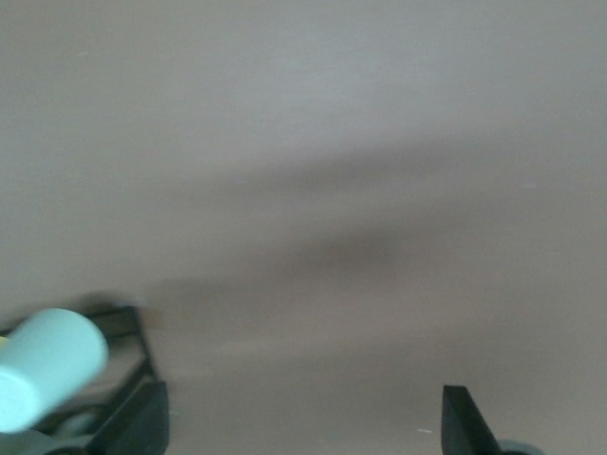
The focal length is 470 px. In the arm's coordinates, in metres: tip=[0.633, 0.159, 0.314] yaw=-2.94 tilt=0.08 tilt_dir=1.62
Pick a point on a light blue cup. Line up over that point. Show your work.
Light blue cup: at (54, 353)
Spot straight below the gripper: (330, 223)
Gap right in the picture ~ -0.212 m
Gap up in the picture ~ -0.074 m
Picture right, in the arm's axes = (cos(yaw), sin(yaw)) = (cos(-2.94), sin(-2.94)) = (-0.980, -0.200)
Picture up, in the arm's axes = (-sin(yaw), cos(yaw)) = (0.200, -0.980)
Move = gap right * picture right + gap up * picture up = -0.212 * (-0.980, -0.200) + (-0.074) * (0.200, -0.980) = (0.193, 0.115) m
New position = tip + move = (0.633, 0.159) + (0.193, 0.115) = (0.826, 0.274) m
Distance to move = sqrt(0.193**2 + 0.115**2) = 0.225 m
Lined up before moving (within 0.02 m)? 0.225 >= 0.02, so no
